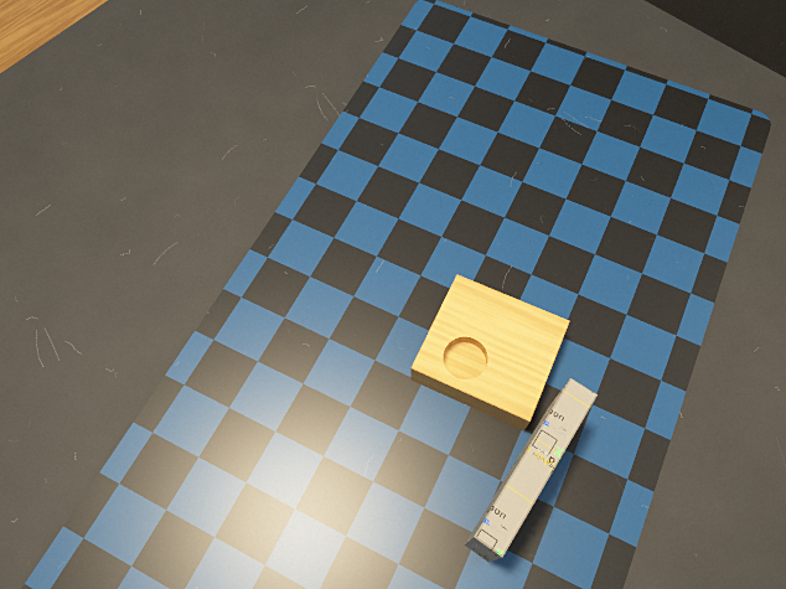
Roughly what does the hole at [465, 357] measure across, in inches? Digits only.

0.9

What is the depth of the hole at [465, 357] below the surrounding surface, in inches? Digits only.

0.3

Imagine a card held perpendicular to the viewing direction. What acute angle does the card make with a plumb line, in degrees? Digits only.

65

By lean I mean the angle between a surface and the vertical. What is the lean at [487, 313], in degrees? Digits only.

90

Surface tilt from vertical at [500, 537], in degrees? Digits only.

90

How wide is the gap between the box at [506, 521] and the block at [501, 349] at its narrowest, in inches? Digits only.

0.2

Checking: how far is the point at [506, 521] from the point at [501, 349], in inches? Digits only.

3.9

